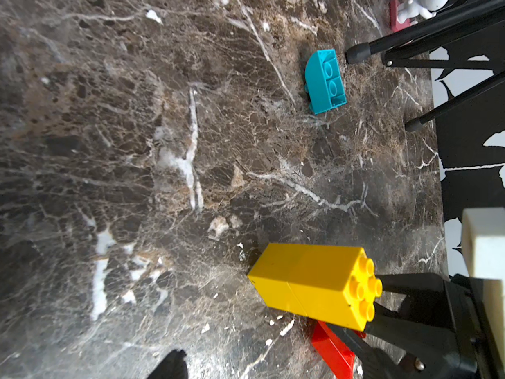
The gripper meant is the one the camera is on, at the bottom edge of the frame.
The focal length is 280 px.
The lateral shift required before the jaws line up with the yellow lego brick at (x=334, y=285) is 0.03 m right.
Along the tool axis, the yellow lego brick at (x=334, y=285) sits beyond the tool tip by 0.05 m.
